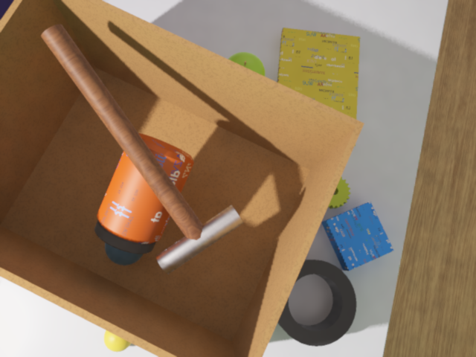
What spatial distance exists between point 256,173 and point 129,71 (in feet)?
0.810

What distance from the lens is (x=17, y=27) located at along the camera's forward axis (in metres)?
0.452

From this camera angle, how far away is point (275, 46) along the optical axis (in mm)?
686

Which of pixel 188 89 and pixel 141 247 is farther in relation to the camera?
pixel 188 89

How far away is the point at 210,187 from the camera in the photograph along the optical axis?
2.067ft

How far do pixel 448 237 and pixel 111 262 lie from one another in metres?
1.118

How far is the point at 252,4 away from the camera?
69.9 cm

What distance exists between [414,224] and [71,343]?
1093 mm

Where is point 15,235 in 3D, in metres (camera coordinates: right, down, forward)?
(-0.323, 0.083, 0.586)

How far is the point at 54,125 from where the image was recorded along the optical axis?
62.0cm

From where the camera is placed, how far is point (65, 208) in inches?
24.12

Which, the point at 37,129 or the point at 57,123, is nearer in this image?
the point at 37,129

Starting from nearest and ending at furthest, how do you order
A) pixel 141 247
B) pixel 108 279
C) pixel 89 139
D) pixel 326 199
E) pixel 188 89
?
pixel 326 199
pixel 141 247
pixel 188 89
pixel 108 279
pixel 89 139

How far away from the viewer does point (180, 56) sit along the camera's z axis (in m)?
0.469

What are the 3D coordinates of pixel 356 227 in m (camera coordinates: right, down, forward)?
(0.177, 0.073, 0.603)

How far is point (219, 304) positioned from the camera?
596mm

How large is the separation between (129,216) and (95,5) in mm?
240
